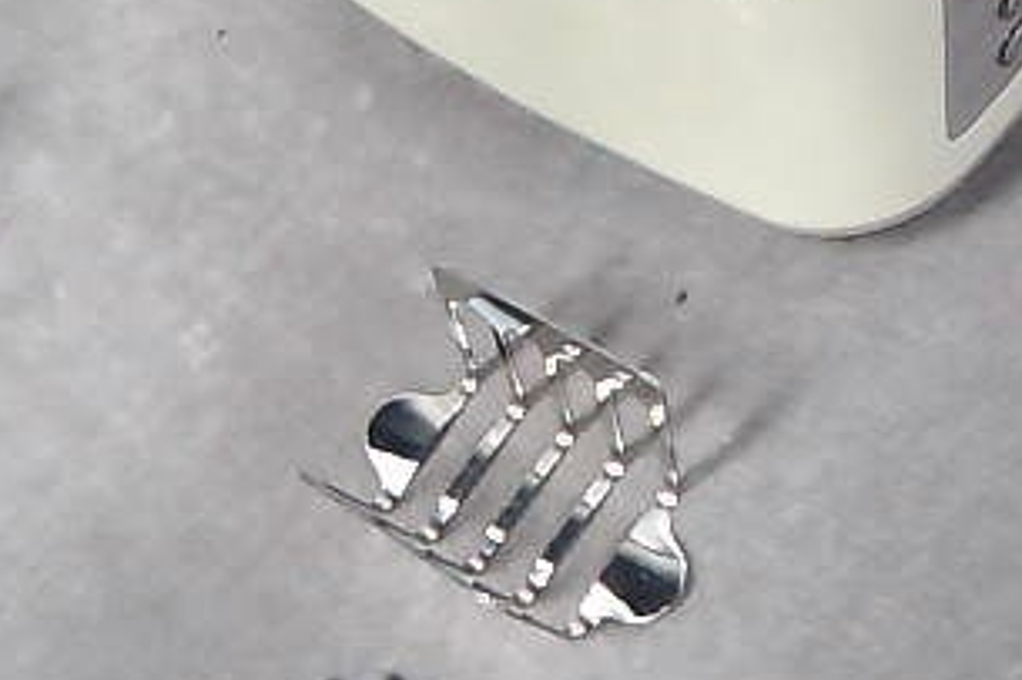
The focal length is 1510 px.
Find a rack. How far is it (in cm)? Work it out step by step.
Location: (531, 467)
Endpoints: (401, 394), (688, 553)
Apparent span = √((688 − 401)² + (553 − 394)²) = 328 px
True span ≈ 10.6 cm
Depth = focal length × true span / apparent span = 1510 × 10.6 / 328 = 48.8 cm
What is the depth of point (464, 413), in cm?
47.9
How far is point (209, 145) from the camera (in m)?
0.553
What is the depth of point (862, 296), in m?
0.448
